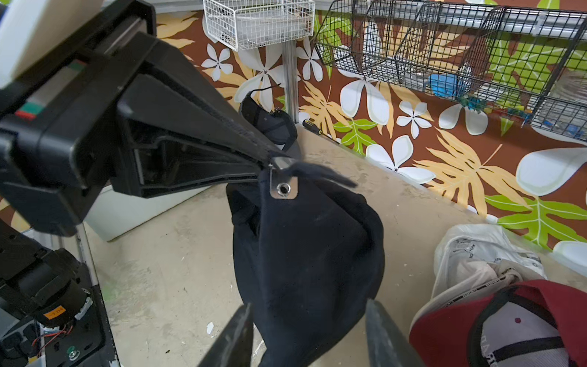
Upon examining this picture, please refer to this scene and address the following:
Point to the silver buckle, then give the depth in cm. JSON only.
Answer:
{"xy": [284, 187], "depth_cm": 13.2}

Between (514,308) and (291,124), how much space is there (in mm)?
694

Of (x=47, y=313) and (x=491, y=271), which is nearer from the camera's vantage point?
(x=491, y=271)

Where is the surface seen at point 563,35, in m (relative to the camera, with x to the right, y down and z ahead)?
(0.423, -0.216, 0.356)

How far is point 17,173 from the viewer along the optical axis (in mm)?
83

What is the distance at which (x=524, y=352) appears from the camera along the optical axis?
0.35 metres

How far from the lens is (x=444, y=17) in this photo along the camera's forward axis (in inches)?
18.43

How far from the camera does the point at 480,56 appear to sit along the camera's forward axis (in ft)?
1.54

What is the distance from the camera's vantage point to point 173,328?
0.45 meters

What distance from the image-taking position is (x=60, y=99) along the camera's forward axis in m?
0.09

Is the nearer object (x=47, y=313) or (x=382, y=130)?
(x=47, y=313)

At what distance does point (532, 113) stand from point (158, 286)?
0.69 m

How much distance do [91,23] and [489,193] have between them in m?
0.73

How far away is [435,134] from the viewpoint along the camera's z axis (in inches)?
24.18

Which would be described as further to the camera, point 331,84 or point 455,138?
point 331,84

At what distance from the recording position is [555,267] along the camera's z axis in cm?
47.3

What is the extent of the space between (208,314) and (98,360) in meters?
0.17

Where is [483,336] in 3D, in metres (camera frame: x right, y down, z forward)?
(0.277, 0.207, 0.350)
